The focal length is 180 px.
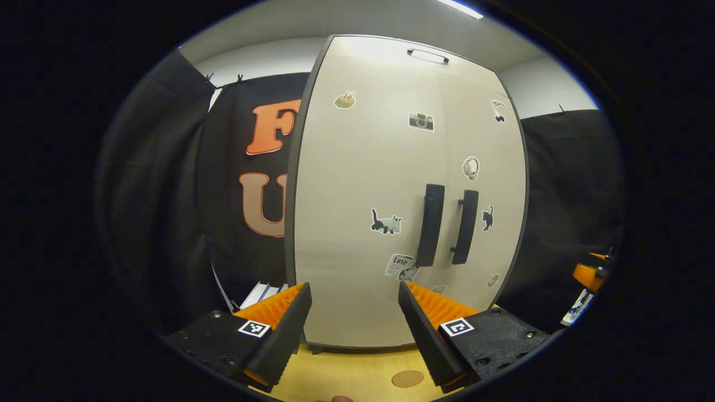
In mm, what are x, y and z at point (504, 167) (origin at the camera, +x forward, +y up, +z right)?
(278, 89, 319)

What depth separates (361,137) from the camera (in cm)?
27.0

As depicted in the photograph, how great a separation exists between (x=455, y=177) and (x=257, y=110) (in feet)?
3.108

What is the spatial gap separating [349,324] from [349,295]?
0.099 m

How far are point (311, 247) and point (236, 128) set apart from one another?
2.790 feet

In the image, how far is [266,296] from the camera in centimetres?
37.7

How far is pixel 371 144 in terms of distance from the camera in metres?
0.271

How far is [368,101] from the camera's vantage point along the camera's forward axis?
26.6 centimetres

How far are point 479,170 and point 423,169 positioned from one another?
0.125m

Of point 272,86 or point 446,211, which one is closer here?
point 446,211

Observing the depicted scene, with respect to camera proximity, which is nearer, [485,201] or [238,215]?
[485,201]

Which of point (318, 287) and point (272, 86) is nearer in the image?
point (318, 287)

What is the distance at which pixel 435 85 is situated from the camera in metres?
0.266

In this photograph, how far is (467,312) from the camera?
7.7 cm

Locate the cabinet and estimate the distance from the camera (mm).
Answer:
(358, 223), 279 mm

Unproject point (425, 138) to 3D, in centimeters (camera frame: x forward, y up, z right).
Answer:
(27.1, 12.8, 11.8)

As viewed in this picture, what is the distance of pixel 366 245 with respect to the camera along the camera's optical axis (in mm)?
282

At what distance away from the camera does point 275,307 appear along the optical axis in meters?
0.095
